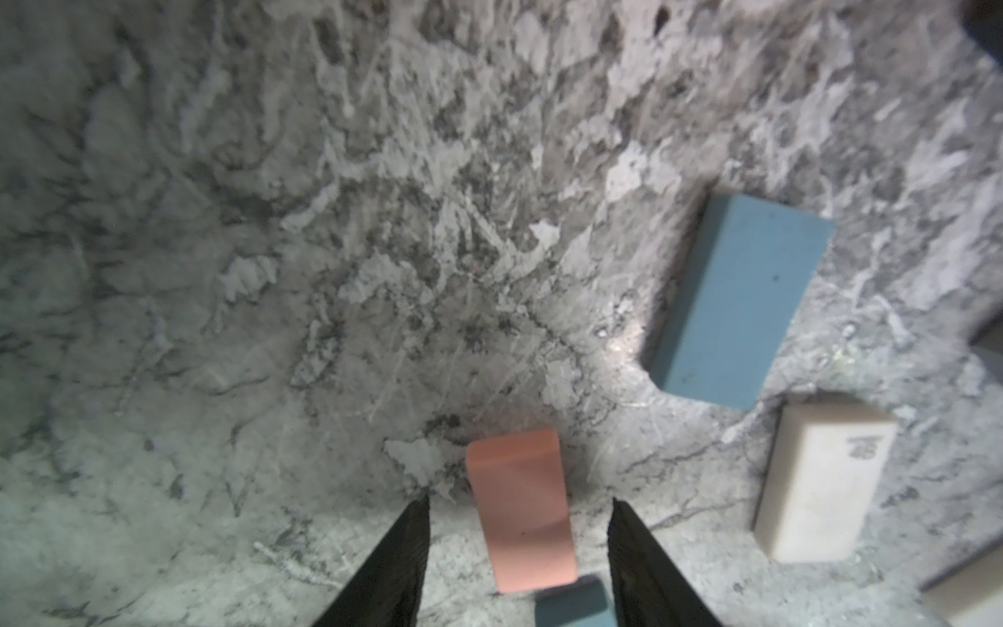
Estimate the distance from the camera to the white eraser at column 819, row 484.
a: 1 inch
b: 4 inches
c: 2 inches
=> b
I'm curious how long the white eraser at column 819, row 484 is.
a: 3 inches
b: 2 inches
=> b
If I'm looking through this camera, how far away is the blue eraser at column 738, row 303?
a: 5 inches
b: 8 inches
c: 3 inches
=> c
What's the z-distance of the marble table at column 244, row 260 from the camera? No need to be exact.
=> 3 inches
